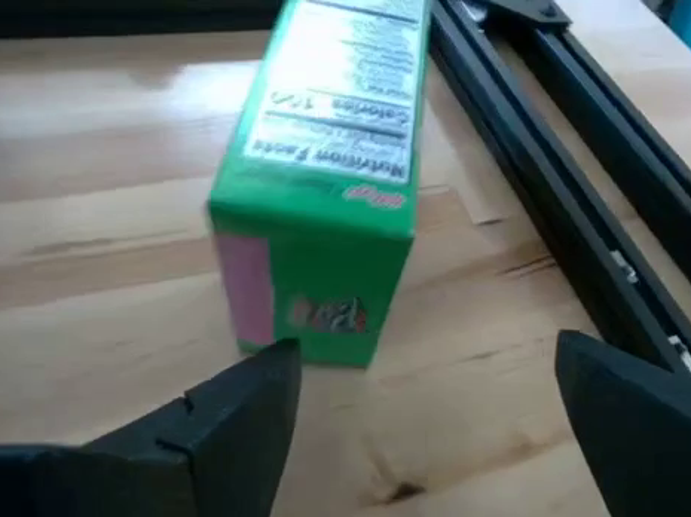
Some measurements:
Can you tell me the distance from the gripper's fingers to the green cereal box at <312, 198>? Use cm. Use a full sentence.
The separation between the fingertips and the green cereal box at <312, 198> measures 4.3 cm.
